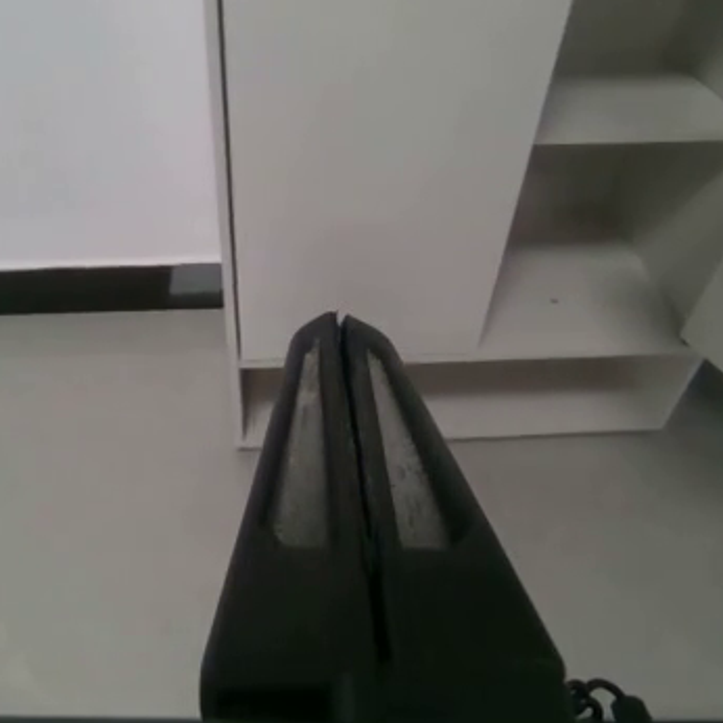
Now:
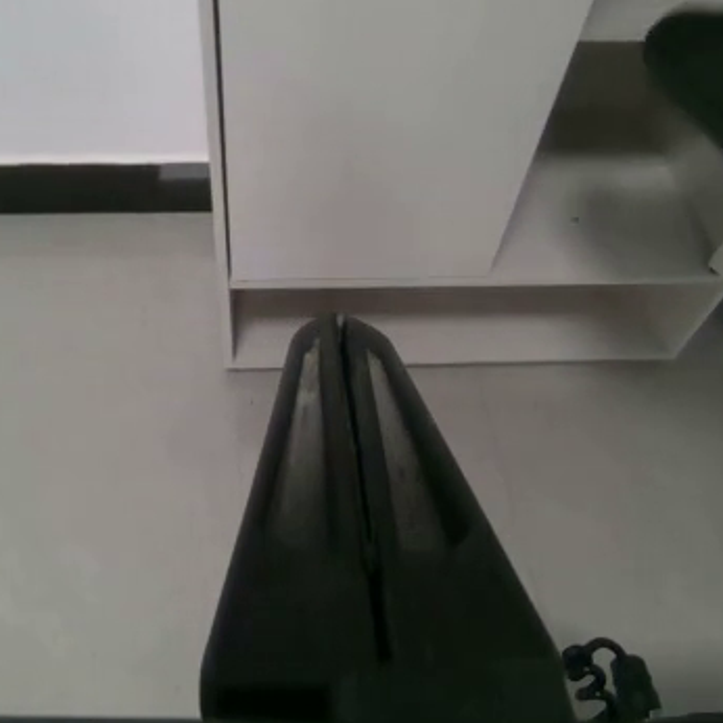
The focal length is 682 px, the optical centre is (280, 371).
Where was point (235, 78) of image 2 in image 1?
[242, 181]
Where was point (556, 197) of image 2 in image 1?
[536, 283]
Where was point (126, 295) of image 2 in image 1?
[142, 383]
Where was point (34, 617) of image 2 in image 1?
[52, 687]
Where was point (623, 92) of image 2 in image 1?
[590, 191]
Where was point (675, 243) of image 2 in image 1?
[648, 319]
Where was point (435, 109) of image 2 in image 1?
[417, 204]
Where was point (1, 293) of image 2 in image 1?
[26, 384]
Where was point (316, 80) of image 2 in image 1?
[312, 181]
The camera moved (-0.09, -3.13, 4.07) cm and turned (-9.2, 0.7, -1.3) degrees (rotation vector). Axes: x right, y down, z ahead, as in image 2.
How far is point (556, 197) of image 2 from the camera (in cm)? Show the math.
In image 1: (536, 283)
Lens distortion: small
With the camera's turn undone = (536, 283) rotated by (9.2, -0.7, 1.3) degrees = (538, 175)
Shift in y = 175 - 197 = -22 px
Pixels from centre = 175 - 371 = -196 px
Depth = (focal length * move down - pixels from centre * move ahead) / shift = (682 * (-3.13) - (-196) * 4.07) / (-22) = (-2134.66 - (-797.72)) / (-22) = -1336.94 / (-22) = 60.8 cm
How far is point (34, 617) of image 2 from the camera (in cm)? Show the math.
In image 1: (52, 687)
Lens distortion: small
With the camera's turn undone = (52, 687) rotated by (9.2, -0.7, 1.3) degrees = (51, 558)
Shift in y = 558 - 617 = -59 px
Pixels from centre = 558 - 371 = 187 px
Depth = (focal length * move down - pixels from centre * move ahead) / shift = (682 * (-3.13) - 187 * 4.07) / (-59) = (-2134.66 - 761.09) / (-59) = -2895.75 / (-59) = 49.1 cm
